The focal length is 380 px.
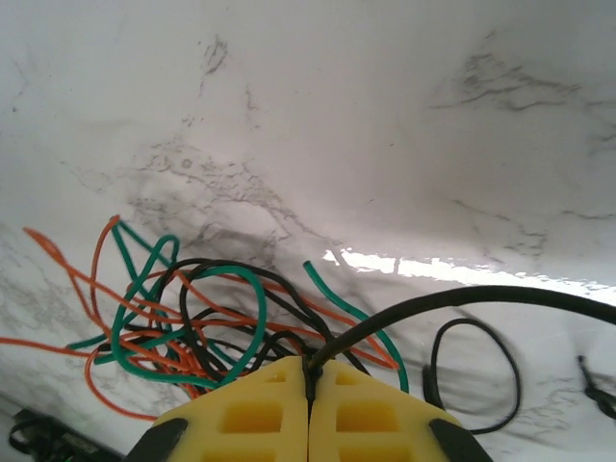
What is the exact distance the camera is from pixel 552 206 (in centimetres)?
10.1

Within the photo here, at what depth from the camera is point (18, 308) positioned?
28.7 centimetres

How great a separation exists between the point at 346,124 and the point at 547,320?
0.280 ft

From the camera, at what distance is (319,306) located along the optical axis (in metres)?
0.151

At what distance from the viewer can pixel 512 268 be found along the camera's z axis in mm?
112

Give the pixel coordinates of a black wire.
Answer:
(462, 296)

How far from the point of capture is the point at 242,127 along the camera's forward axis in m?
0.137

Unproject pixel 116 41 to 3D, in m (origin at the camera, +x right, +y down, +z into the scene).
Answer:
(-0.075, -0.076, 0.148)

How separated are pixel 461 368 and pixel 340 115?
0.096 metres

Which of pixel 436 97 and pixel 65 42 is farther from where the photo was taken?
pixel 65 42

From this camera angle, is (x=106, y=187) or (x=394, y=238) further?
(x=106, y=187)

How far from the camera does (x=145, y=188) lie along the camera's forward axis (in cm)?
17.2

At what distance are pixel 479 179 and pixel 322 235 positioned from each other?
0.056 meters

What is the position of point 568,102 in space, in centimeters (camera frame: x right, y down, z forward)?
(6.3, -3.2, 9.2)

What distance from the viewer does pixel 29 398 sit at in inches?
13.98

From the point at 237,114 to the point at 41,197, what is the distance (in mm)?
151

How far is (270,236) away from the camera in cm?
14.9

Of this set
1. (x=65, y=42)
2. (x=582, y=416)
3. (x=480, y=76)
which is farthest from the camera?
(x=65, y=42)
